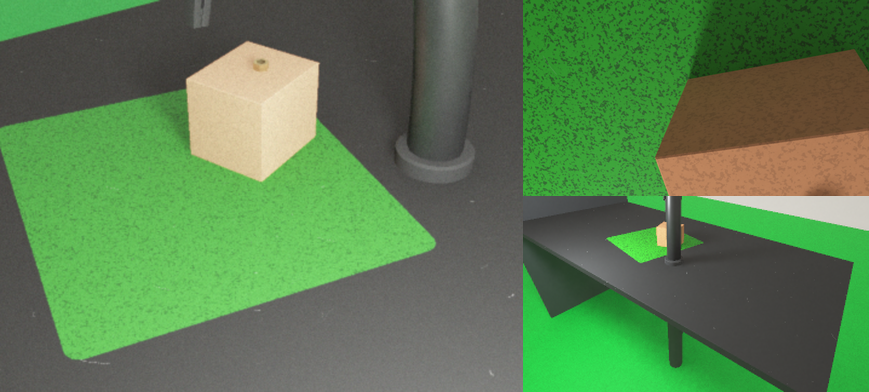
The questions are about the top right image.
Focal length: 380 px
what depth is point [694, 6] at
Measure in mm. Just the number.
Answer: 256
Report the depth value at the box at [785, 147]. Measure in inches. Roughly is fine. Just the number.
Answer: 7
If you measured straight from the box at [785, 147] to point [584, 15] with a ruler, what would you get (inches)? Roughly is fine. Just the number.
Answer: 7
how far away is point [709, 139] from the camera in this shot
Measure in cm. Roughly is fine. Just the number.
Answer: 19
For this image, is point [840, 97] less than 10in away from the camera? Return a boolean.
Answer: true
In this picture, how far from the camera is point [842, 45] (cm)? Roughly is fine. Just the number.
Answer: 25
